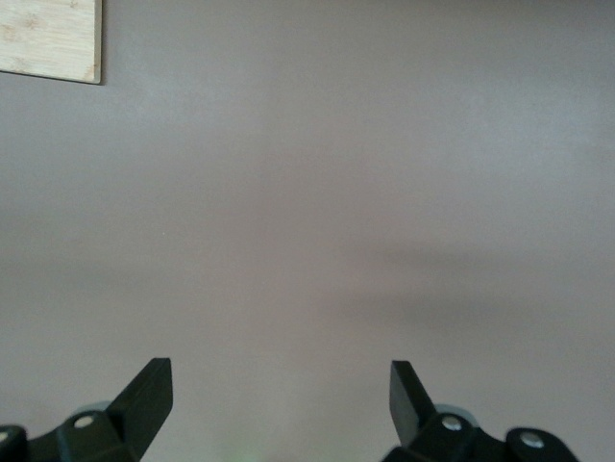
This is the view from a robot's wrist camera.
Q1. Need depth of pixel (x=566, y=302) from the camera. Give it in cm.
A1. It's 59 cm away.

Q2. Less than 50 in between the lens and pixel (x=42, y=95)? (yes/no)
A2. yes

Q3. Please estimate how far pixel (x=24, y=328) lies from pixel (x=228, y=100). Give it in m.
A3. Best guess: 0.49 m.

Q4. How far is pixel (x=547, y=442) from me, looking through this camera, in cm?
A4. Around 9 cm.

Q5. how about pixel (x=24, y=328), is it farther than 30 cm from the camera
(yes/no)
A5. yes

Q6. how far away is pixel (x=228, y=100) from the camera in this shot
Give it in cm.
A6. Approximately 52 cm.

